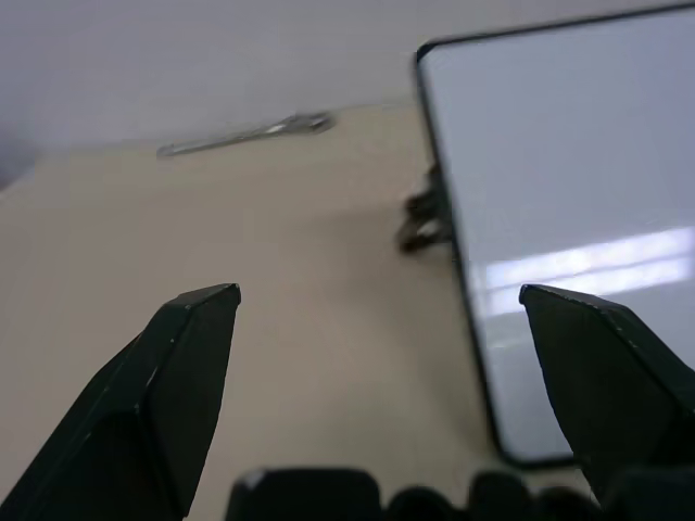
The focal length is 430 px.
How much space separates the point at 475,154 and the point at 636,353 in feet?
0.466

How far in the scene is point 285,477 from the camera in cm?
5.2

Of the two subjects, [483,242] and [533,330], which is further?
[483,242]

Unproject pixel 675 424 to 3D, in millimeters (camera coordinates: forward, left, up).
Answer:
(62, -48, -24)

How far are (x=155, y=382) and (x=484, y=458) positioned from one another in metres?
0.147

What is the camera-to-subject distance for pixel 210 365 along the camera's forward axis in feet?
0.268

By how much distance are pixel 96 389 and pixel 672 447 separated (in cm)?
8.5

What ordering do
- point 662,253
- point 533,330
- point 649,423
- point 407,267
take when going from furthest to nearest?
point 407,267 > point 662,253 > point 533,330 > point 649,423

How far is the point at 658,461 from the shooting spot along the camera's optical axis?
6.3 centimetres

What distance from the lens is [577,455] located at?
8.2 centimetres

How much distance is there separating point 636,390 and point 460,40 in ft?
0.624

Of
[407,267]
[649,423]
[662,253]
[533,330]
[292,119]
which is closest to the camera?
[649,423]

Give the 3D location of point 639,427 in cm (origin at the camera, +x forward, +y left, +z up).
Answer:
(6.6, -4.5, -2.6)

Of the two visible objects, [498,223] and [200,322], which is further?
[498,223]

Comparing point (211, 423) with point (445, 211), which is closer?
point (211, 423)

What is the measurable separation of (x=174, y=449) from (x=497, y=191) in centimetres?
16.7

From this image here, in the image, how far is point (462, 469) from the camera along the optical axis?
0.545ft

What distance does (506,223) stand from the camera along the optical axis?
0.187 metres

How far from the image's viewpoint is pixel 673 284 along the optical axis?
6.95 inches

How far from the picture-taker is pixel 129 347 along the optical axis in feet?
0.227

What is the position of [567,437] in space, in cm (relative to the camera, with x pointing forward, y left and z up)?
(8.5, -4.4, -3.5)

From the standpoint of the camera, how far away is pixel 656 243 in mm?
181
